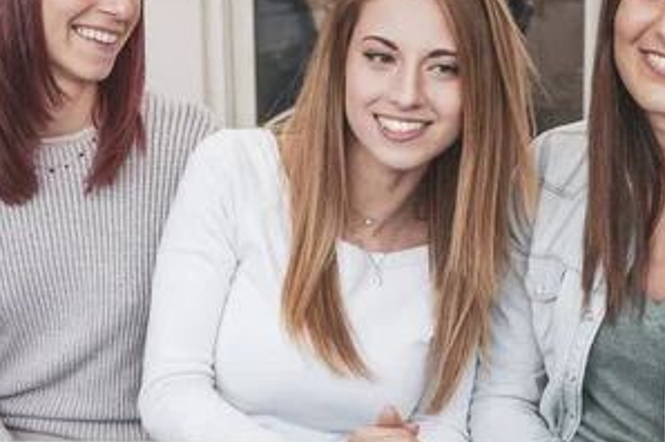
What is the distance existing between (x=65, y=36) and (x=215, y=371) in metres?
0.55

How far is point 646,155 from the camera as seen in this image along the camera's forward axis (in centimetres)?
171

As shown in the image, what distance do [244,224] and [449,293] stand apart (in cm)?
29

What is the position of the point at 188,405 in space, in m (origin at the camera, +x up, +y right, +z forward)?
(-0.23, -0.18, 1.60)

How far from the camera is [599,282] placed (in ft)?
5.52

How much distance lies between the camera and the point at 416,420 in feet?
5.59

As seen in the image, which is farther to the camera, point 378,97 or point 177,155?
point 177,155

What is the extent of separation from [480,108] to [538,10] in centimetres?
275

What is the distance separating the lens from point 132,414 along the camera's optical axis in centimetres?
190

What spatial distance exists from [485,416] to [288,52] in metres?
2.88

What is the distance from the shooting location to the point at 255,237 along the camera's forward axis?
1707 millimetres

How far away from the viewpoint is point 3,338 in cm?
185

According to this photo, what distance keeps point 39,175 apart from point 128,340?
27 cm

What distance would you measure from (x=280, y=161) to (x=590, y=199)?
0.42 meters

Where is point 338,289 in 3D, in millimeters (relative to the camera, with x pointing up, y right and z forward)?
(-89, 7, 1680)

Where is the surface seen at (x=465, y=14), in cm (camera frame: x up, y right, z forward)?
(26, 17, 162)

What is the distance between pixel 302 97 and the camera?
5.67 feet

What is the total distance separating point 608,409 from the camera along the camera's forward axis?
170cm

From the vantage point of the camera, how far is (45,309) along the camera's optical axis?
6.10 ft
